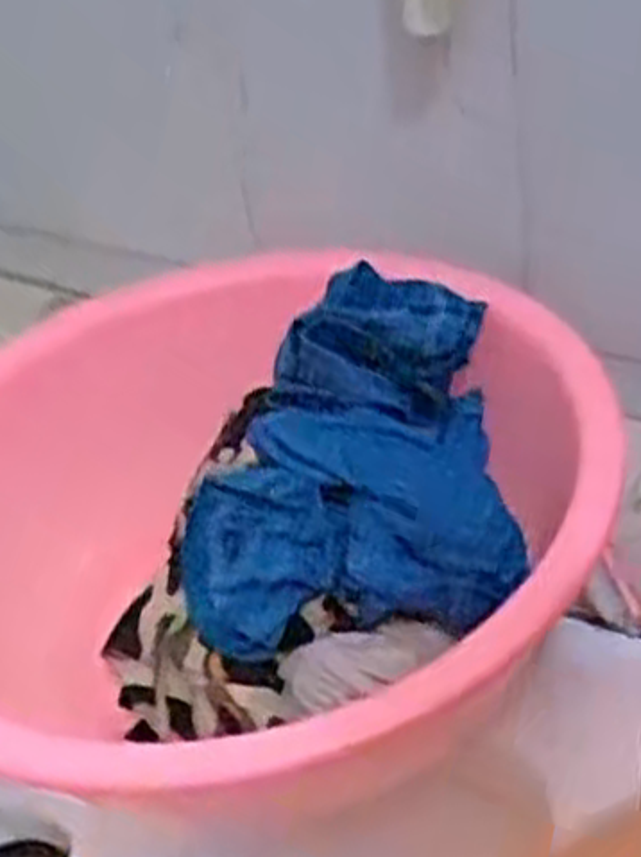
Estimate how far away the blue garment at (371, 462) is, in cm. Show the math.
Edges: (364, 262), (364, 630)
Physical span ≈ 19.9 cm
Span in pixels = 630 − 262 = 368 px
Focal length ≈ 1300 px
Distance from the camera = focal length × physical span ÷ span in pixels = 1300 × 19.9 ÷ 368 = 70.3 cm
